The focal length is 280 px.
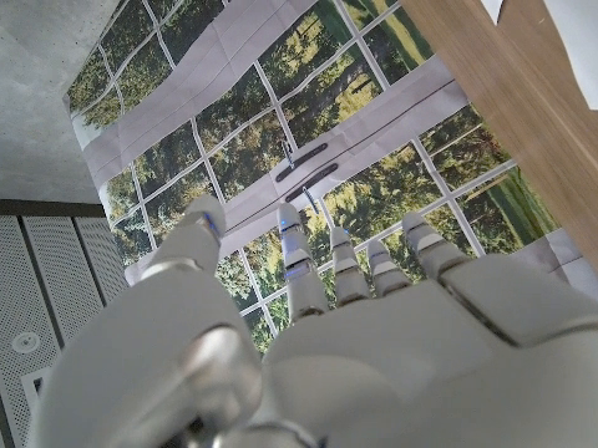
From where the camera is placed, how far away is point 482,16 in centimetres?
29.7

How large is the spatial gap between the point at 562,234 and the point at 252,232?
1.741 feet

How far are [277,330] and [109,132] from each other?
26.94 inches

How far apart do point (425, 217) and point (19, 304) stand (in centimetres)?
148.5

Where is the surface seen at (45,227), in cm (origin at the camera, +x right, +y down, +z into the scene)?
(-115.0, 1.5, 134.1)

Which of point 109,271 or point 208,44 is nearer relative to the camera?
point 208,44

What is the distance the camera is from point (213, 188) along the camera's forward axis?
2.080 ft

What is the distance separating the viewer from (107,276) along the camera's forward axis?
4.744ft

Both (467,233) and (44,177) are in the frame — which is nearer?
(467,233)

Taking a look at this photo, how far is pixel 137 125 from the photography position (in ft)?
2.49

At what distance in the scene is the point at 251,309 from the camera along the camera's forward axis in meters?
0.57

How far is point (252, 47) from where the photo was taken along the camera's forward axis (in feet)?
2.07

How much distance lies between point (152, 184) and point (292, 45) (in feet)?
1.44

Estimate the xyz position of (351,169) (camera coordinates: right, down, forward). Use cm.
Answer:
(10.0, -9.2, 51.1)

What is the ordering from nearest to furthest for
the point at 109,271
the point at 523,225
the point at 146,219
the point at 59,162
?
1. the point at 523,225
2. the point at 146,219
3. the point at 59,162
4. the point at 109,271

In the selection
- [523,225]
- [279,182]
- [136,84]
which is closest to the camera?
[523,225]

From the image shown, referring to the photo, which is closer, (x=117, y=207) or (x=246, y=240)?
(x=246, y=240)

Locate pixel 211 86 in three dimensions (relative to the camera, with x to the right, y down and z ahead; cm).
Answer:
(-20.8, -30.3, 68.8)

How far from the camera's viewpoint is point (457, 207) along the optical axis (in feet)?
1.45

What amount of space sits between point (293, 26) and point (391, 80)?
243 millimetres

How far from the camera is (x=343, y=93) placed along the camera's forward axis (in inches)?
21.12

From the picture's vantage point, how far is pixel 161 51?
75.9 cm

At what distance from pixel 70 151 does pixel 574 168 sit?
1.60 m
